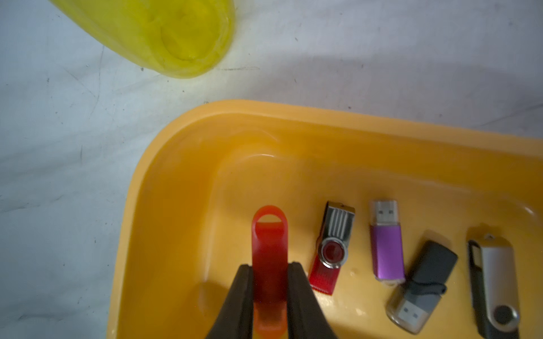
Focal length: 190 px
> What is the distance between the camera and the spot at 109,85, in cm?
16.2 centimetres or so.
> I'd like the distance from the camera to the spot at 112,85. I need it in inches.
The spot at 112,85 sits about 6.4 inches away.
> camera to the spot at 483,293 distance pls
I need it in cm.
It's about 11.1 centimetres away.
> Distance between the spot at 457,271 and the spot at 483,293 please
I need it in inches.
Around 0.5 inches.
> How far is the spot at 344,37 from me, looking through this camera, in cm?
About 13.5 centimetres.
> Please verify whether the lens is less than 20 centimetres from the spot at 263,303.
Yes.
